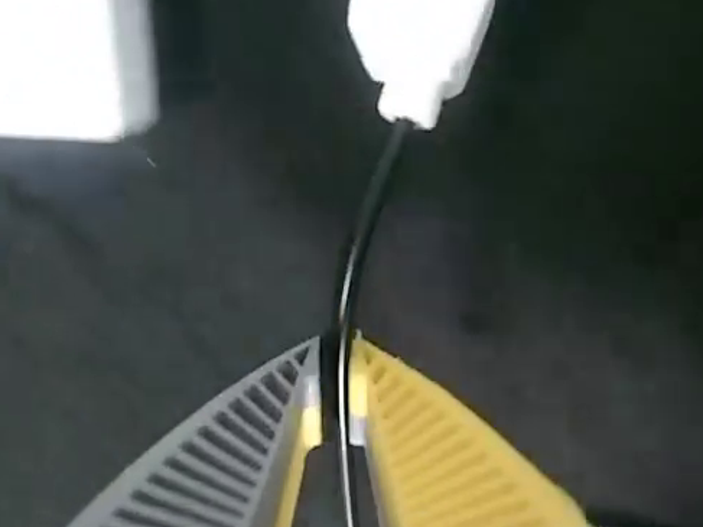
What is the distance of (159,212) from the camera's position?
0.506ft

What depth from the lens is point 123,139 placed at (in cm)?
14.8

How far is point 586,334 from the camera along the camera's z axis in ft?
0.516

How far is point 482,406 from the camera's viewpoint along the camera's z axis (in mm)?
167

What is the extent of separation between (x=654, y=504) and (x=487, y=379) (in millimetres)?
59

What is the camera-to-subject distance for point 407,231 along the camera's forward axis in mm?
151

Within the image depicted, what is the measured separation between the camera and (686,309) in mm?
153

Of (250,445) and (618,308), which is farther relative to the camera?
(618,308)

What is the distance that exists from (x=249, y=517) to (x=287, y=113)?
0.288 feet

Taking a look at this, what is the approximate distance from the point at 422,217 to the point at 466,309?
0.085ft

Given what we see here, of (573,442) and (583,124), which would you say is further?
(573,442)

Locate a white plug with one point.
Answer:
(429, 5)

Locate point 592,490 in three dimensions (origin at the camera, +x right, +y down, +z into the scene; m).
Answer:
(0.064, 0.060, 0.174)

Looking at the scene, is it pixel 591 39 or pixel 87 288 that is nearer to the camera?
pixel 591 39

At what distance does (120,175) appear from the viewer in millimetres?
151

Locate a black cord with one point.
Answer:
[354,236]

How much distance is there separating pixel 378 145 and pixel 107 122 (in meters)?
0.056

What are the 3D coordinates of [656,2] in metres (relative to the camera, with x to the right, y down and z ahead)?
(0.060, -0.051, 0.128)

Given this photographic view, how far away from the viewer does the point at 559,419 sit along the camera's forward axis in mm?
167
